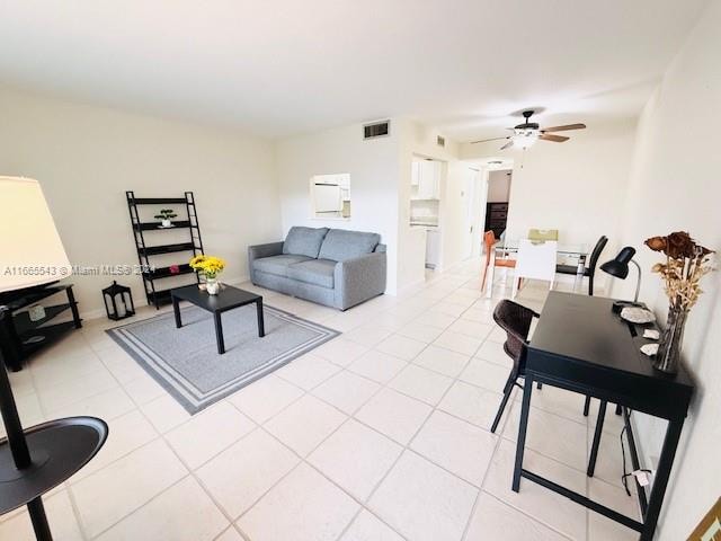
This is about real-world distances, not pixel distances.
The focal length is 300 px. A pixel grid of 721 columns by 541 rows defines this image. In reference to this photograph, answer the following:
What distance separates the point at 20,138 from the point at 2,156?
0.23 metres

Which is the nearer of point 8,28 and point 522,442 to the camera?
point 522,442

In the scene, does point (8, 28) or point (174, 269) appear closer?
point (8, 28)

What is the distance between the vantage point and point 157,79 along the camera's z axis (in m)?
2.61

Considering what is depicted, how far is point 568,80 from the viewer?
2654 millimetres

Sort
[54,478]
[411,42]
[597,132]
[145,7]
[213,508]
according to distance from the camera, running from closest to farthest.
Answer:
[54,478] < [213,508] < [145,7] < [411,42] < [597,132]

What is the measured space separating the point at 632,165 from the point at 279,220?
5335 millimetres

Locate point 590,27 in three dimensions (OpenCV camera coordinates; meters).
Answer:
(1.43, -1.51, 1.84)

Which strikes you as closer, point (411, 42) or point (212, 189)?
point (411, 42)

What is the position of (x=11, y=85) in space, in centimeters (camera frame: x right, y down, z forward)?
(-319, -169, 271)

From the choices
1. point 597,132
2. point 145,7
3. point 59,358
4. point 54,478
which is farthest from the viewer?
point 597,132

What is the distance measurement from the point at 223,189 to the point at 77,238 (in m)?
1.89

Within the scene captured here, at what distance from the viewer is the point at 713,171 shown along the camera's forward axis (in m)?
1.22

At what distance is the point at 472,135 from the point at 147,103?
14.7ft

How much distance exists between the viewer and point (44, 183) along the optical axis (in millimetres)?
3055

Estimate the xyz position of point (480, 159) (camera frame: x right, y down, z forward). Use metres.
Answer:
(2.23, -2.06, 5.50)

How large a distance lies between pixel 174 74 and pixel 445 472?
11.6 ft

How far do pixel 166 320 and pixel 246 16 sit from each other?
3087 mm

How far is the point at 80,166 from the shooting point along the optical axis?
3277 mm

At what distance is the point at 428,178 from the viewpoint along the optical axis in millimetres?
5531

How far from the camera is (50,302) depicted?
3246mm

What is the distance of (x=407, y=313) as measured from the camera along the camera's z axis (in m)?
3.61

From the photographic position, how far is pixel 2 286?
0.69 metres
